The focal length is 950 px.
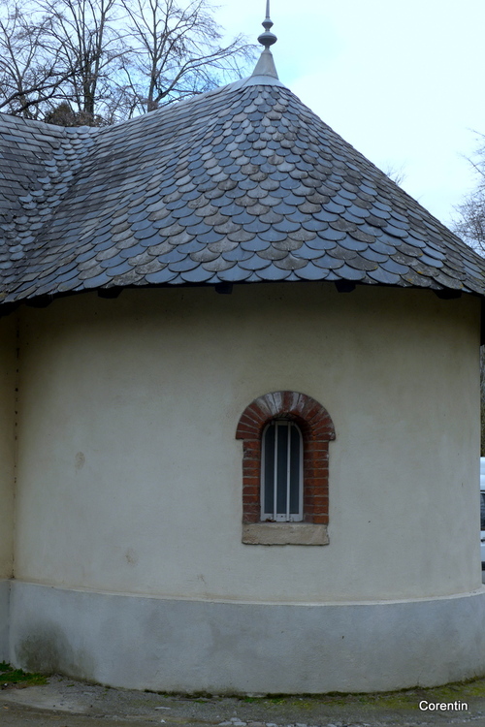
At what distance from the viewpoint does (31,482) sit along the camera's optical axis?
9711mm

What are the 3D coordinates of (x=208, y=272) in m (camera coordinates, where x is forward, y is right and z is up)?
(8.16, -0.29, 0.78)

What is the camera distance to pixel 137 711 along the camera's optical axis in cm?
791

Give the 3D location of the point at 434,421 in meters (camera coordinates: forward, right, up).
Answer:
(9.03, 1.81, -0.55)

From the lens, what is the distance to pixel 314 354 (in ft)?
28.4

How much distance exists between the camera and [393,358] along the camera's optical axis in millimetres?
8867

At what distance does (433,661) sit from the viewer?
28.1ft

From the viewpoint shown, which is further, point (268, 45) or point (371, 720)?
point (268, 45)

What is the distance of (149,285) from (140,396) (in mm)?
1183

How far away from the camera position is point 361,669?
326 inches

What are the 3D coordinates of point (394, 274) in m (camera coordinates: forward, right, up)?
(8.27, 1.32, 0.77)

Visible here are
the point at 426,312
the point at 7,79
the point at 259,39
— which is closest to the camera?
the point at 426,312

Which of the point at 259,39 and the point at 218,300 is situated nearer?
the point at 218,300

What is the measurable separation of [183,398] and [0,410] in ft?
7.62

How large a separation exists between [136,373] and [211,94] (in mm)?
4226

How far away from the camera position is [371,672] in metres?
8.30

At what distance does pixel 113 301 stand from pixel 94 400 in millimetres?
965

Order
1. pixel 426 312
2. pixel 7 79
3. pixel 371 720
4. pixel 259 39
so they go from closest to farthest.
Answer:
pixel 371 720 < pixel 426 312 < pixel 259 39 < pixel 7 79

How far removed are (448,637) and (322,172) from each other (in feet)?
15.0

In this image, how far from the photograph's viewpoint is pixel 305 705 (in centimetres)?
799

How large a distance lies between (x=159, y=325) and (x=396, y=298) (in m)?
2.22

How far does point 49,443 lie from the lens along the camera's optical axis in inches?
375

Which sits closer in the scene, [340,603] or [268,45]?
[340,603]
